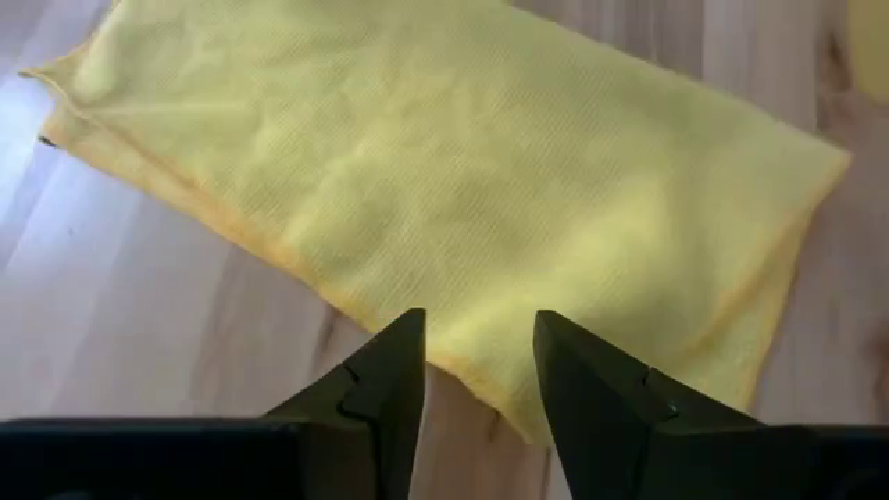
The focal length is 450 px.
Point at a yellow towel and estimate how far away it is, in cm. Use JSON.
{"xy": [482, 174], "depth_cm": 16.1}
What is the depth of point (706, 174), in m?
0.16
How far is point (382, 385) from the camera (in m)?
0.07
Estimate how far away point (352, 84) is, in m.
0.18
